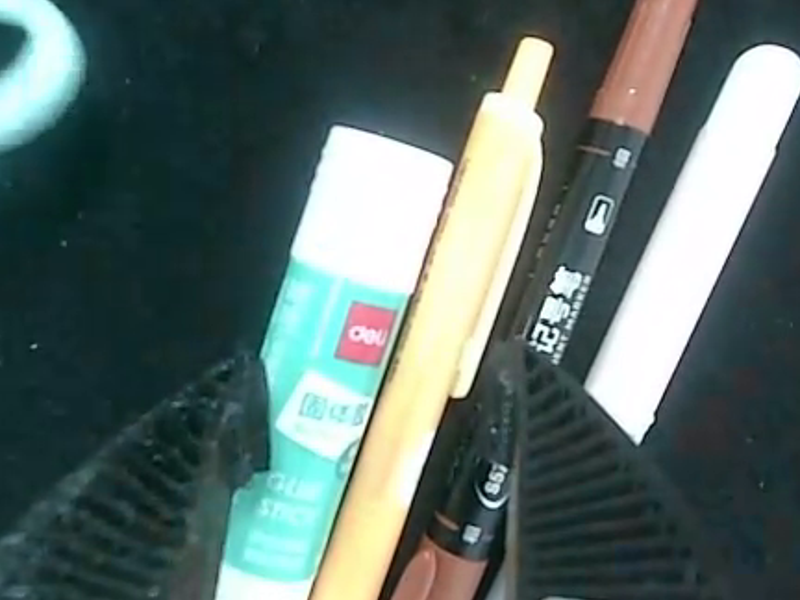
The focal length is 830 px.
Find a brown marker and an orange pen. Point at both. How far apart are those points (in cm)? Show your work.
Brown marker: at (613, 167), depth ≈ 13.4 cm
Orange pen: at (456, 354), depth ≈ 13.1 cm
Gap across the image ≈ 3.9 cm
Depth gap = 13.4 - 13.1 = 0.3 cm
Total distance = √(gap across the image² + depth gap²) = √(3.9² + 0.3²) = 3.9 cm
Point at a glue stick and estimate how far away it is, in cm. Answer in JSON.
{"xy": [332, 391], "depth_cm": 12.2}
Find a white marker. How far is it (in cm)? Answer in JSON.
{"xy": [700, 239], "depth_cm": 13.3}
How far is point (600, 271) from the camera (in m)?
0.141
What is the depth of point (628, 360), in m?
0.136
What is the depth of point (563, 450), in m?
0.108
